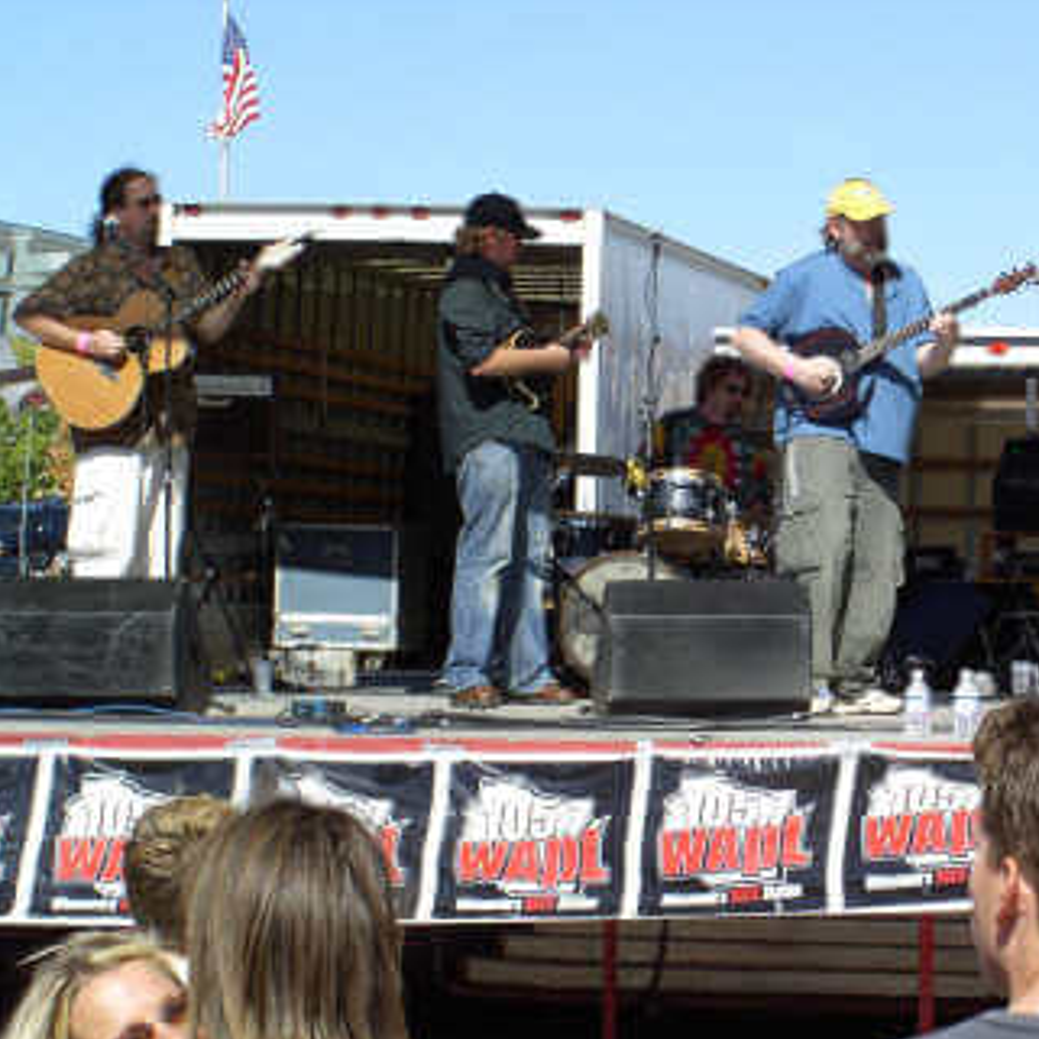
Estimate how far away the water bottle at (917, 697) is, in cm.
724.8
